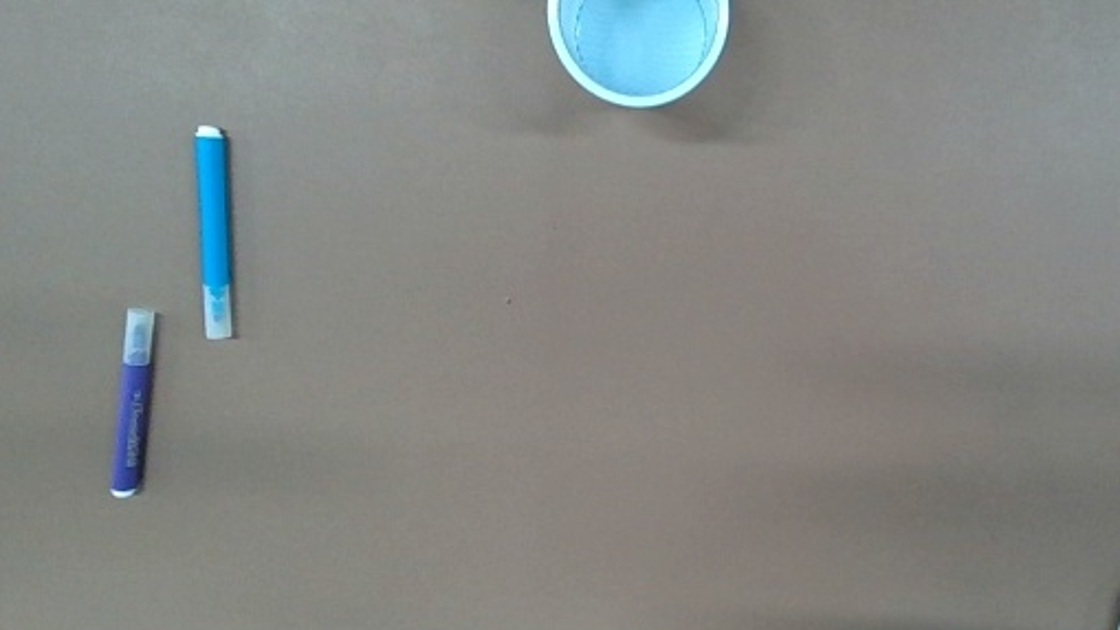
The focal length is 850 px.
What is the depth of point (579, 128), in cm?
52.5
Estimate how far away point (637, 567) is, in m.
0.601
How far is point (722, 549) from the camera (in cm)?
59.8
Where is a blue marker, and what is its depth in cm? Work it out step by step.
Pixel: (212, 150)
Endpoints: (209, 126), (222, 337)
Span in pixels = √((222 − 209)² + (337 − 126)²) = 211 px
Actual span ≈ 13.2 cm
Depth = focal length × actual span ÷ span in pixels = 850 × 13.2 ÷ 211 = 53.2 cm
